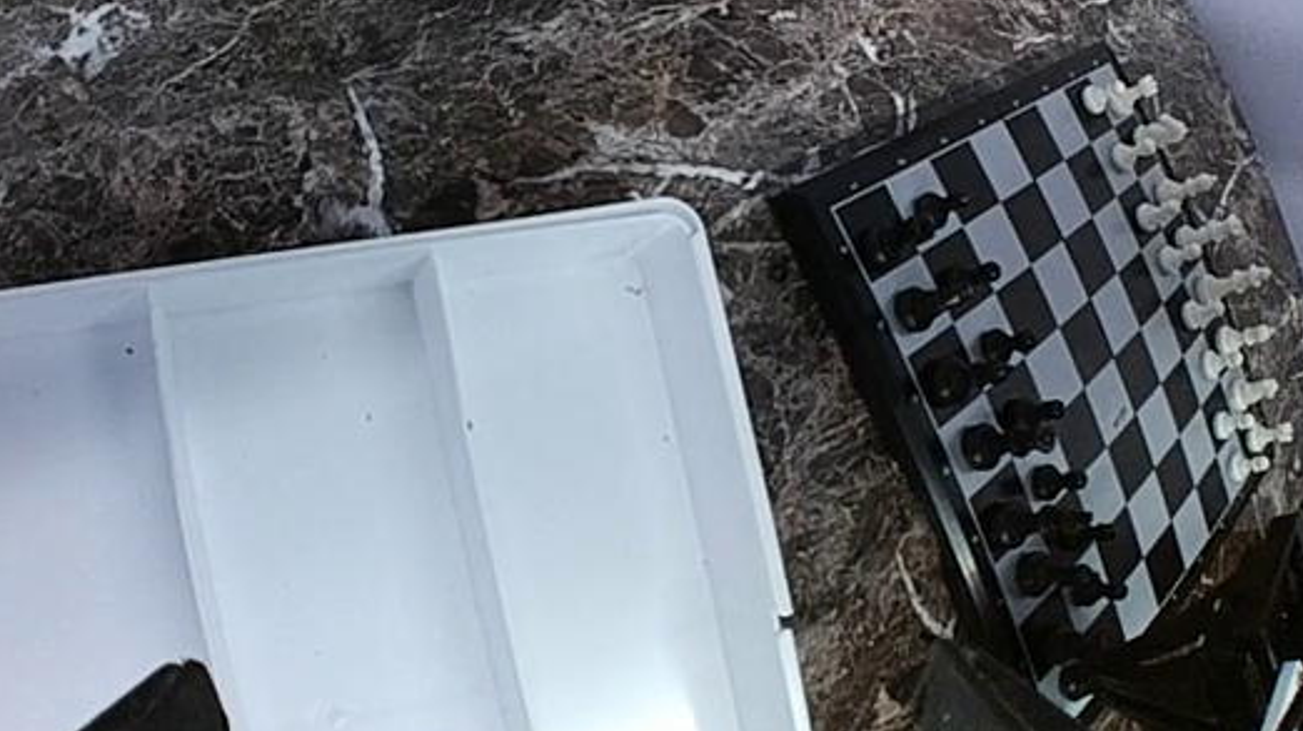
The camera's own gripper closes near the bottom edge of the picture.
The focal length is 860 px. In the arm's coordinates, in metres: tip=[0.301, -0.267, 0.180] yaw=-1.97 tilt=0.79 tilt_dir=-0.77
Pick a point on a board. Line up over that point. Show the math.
Board: at (1082, 283)
Going straight down, the gripper lands at: (382, 600)
Gap right in the picture: about 0.314 m
Gap up in the picture: about 0.116 m
Picture right, in the arm's axes = (cos(yaw), sin(yaw)) = (cos(-1.97), sin(-1.97)) = (-0.389, -0.921)
Picture up, in the arm's axes = (-sin(yaw), cos(yaw)) = (0.921, -0.389)
Move = gap right * picture right + gap up * picture up = 0.314 * (-0.389, -0.921) + 0.116 * (0.921, -0.389) = (-0.015, -0.334) m
New position = tip + move = (0.301, -0.267) + (-0.015, -0.334) = (0.286, -0.601) m
Distance to move = sqrt((-0.015)^2 + (-0.334)^2) = 0.334 m
Already lined up (within 0.02 m)? 0.334 >= 0.02, so no
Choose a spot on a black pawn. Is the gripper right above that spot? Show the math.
Black pawn: at (1049, 482)
Going straight down, the gripper lands at: (382, 600)
Gap right in the picture: about 0.267 m
Gap up in the picture: about 0.025 m
Picture right, in the arm's axes = (cos(yaw), sin(yaw)) = (cos(-1.97), sin(-1.97)) = (-0.389, -0.921)
Picture up, in the arm's axes = (-sin(yaw), cos(yaw)) = (0.921, -0.389)
Move = gap right * picture right + gap up * picture up = 0.267 * (-0.389, -0.921) + 0.025 * (0.921, -0.389) = (-0.081, -0.256) m
New position = tip + move = (0.301, -0.267) + (-0.081, -0.256) = (0.220, -0.523) m
Distance to move = sqrt((-0.081)^2 + (-0.256)^2) = 0.269 m
Lined up (within 0.02 m)? 0.269 >= 0.02, so no
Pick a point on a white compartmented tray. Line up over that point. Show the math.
White compartmented tray: at (428, 482)
Going straight down, the gripper lands at: (382, 600)
Gap right in the picture: about 0.014 m
Gap up in the picture: about 0.036 m
Picture right, in the arm's axes = (cos(yaw), sin(yaw)) = (cos(-1.97), sin(-1.97)) = (-0.389, -0.921)
Picture up, in the arm's axes = (-sin(yaw), cos(yaw)) = (0.921, -0.389)
Move = gap right * picture right + gap up * picture up = 0.014 * (-0.389, -0.921) + 0.036 * (0.921, -0.389) = (0.028, -0.027) m
New position = tip + move = (0.301, -0.267) + (0.028, -0.027) = (0.329, -0.294) m
Distance to move = sqrt(0.028^2 + (-0.027)^2) = 0.039 m
Already lined up (within 0.02 m)? 0.039 >= 0.02, so no
